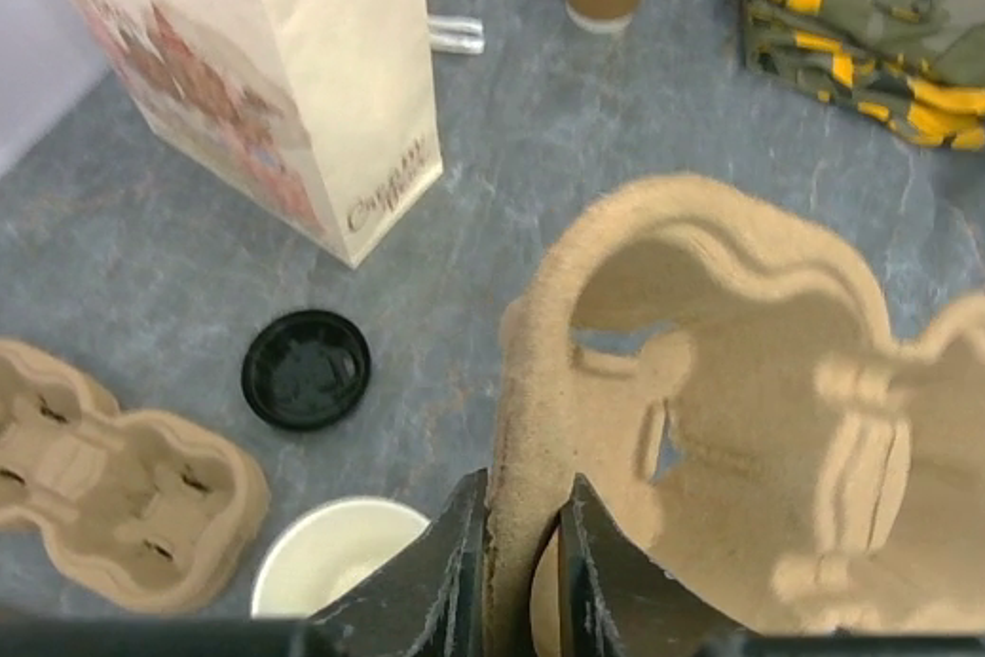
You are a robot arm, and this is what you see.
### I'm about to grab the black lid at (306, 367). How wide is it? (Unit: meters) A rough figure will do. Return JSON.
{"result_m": 0.09}

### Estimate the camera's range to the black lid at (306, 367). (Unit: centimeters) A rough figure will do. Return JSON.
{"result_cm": 53}

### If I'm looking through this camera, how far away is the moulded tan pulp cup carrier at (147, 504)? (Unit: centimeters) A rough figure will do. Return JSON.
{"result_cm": 46}

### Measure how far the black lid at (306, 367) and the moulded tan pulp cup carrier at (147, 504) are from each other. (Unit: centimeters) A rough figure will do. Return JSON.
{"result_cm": 14}

